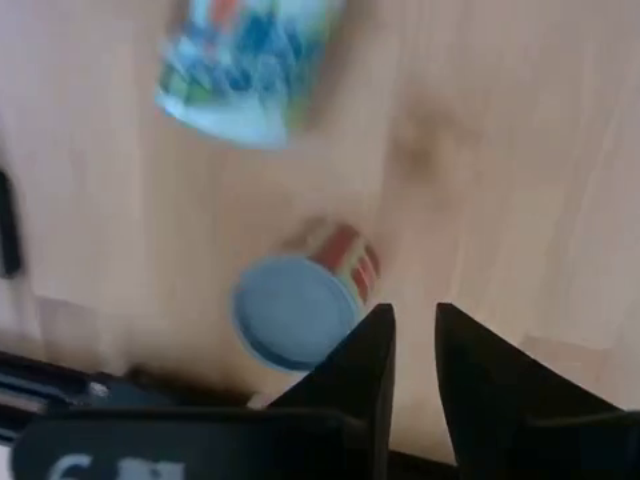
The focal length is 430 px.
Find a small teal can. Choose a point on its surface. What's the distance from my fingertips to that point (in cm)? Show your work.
Where the fingertips would meet: at (411, 319), depth ≈ 11.0 cm
Small teal can: at (244, 51), depth ≈ 16.0 cm
Forward = object depth - fingertip depth = 16.0 - 11.0 = 5.0 cm
Right of the fingertips ≈ -5.8 cm
Down from the fingertips ≈ -9.1 cm
Total distance = sqrt(forward^2 + right^2 + down^2) = sqrt(5.0^2 + (-5.8)^2 + (-9.1)^2) = 11.9 cm
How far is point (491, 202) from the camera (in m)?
0.227
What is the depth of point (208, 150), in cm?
24.2
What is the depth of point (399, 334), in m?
0.263
